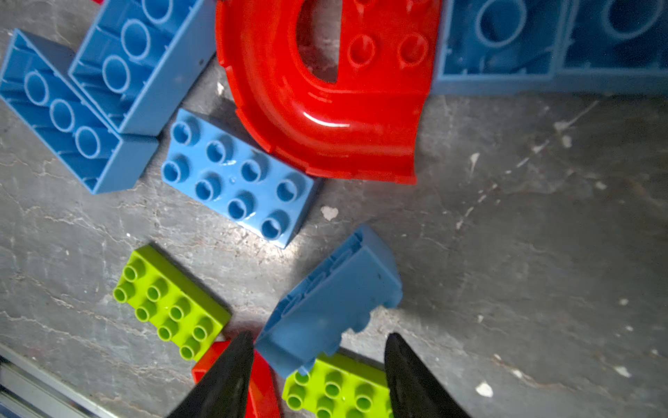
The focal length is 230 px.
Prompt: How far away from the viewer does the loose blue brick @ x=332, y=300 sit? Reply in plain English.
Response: The distance between the camera and the loose blue brick @ x=332, y=300 comes out to 0.087 m.

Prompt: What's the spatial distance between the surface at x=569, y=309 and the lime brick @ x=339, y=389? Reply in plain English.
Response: The straight-line distance between the surface at x=569, y=309 and the lime brick @ x=339, y=389 is 0.108 m.

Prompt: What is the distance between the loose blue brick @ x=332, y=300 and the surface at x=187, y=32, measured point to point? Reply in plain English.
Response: The segment joining the loose blue brick @ x=332, y=300 and the surface at x=187, y=32 has a length of 0.109 m.

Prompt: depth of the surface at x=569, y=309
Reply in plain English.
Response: From the lens, the surface at x=569, y=309 is about 0.101 m away.

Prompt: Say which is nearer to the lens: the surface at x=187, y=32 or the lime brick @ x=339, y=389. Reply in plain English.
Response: Between the surface at x=187, y=32 and the lime brick @ x=339, y=389, the one closer to the camera is the surface at x=187, y=32.

